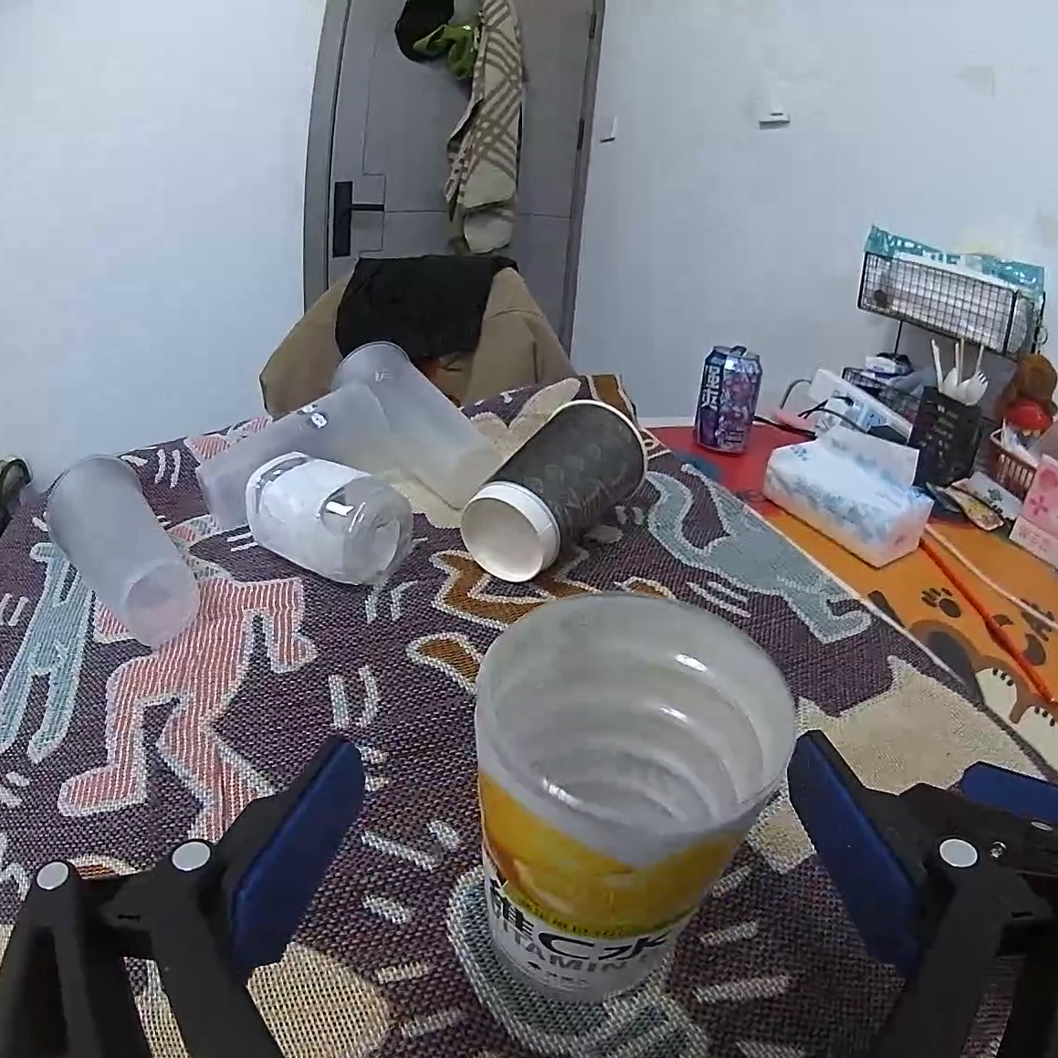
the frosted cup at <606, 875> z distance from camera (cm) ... 10
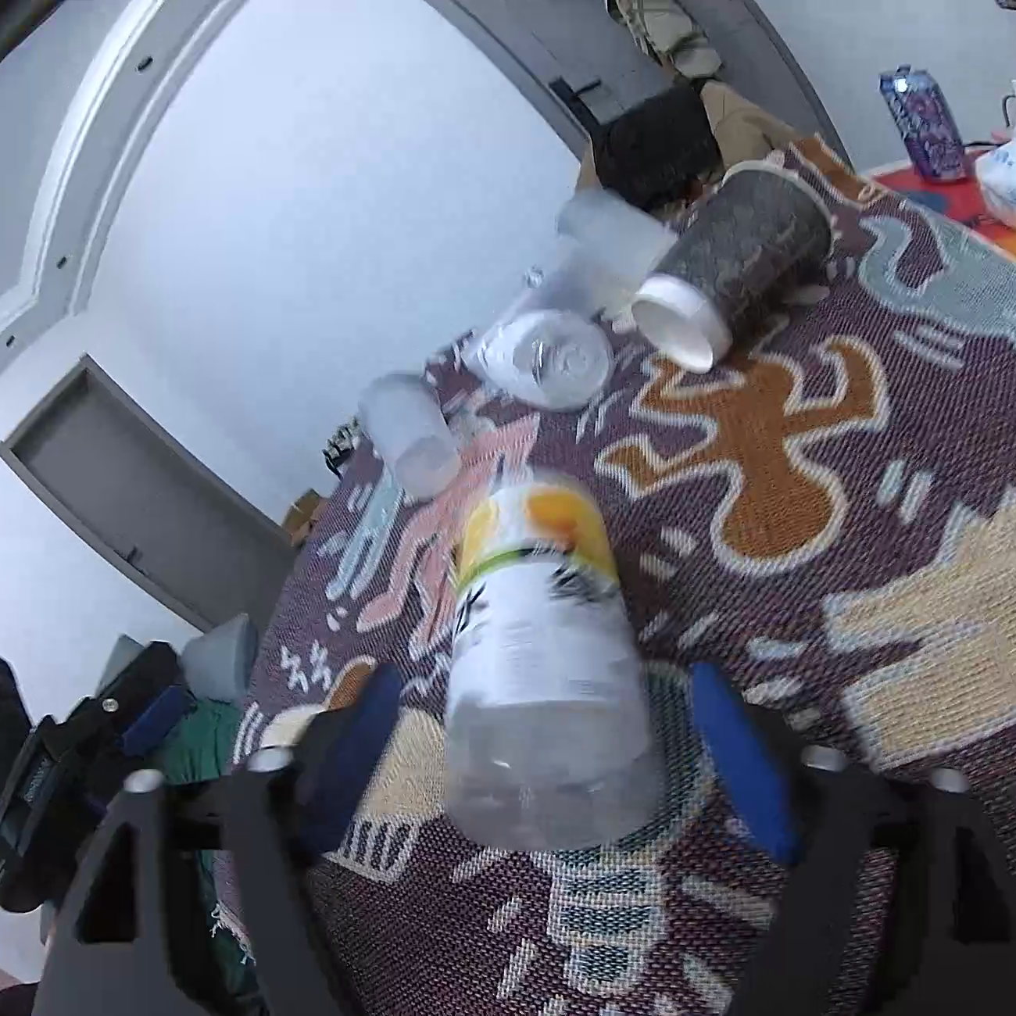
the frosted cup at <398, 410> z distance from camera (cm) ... 41
